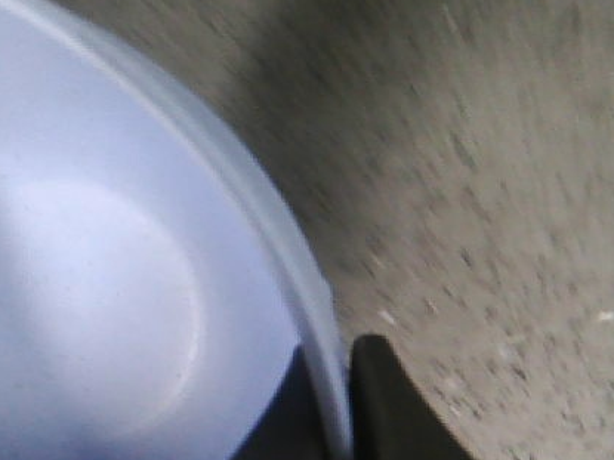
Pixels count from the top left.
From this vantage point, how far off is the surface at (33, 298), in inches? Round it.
approx. 6 inches
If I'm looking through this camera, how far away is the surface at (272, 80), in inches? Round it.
approx. 9 inches
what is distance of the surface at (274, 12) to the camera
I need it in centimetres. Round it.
approx. 22 centimetres
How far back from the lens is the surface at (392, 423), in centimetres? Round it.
approx. 9 centimetres
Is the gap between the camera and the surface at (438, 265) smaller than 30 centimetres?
yes
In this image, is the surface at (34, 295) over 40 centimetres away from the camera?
no
